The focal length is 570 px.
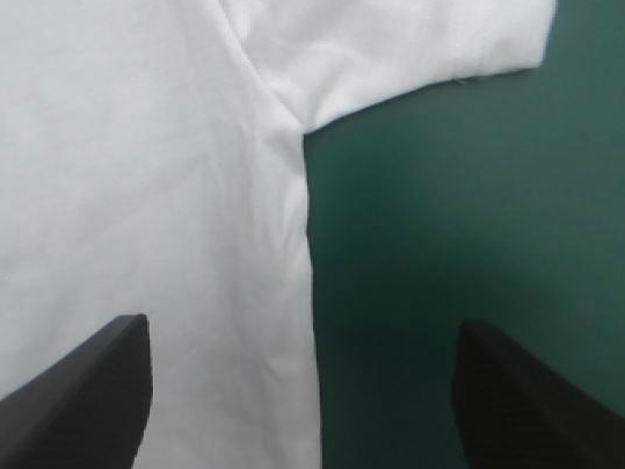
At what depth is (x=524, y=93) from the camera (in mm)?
150

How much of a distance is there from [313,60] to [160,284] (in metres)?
0.074

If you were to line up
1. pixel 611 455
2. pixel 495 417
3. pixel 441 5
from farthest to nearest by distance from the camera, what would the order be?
pixel 441 5 → pixel 495 417 → pixel 611 455

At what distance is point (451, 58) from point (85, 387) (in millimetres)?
116

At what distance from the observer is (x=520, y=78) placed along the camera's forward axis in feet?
0.490

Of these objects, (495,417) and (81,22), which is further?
(81,22)

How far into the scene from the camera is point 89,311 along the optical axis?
16.3 cm

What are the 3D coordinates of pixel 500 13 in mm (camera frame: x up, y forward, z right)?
(56, 146, 48)

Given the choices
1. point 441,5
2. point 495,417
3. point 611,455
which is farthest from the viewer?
point 441,5

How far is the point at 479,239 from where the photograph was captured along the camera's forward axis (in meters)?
0.155

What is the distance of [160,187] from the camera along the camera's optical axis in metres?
0.155

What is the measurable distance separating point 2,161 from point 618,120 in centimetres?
16.6

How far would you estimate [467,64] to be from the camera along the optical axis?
0.149 metres

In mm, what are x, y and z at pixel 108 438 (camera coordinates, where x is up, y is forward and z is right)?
(-35, 100, -35)

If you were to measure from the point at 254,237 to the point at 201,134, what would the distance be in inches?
1.23

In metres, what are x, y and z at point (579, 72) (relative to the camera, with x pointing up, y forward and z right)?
(0.042, 0.149, 0.069)

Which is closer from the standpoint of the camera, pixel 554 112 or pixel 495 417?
pixel 495 417

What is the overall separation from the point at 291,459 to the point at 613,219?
0.107 meters

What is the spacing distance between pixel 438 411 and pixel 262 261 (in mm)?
63

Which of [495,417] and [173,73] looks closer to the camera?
[495,417]

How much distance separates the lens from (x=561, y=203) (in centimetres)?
15.3

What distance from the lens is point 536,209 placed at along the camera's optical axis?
15.3 cm

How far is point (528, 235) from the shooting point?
0.154 meters
